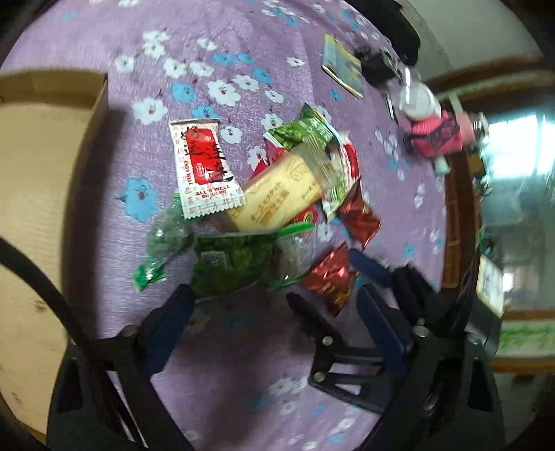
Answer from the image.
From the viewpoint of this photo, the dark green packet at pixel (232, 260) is 11 cm away.
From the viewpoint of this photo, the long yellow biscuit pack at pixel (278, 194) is 14 cm away.
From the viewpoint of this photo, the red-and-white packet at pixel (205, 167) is 12 cm away.
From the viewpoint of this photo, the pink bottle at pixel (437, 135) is 27 cm away.
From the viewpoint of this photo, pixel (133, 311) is 11 cm away.
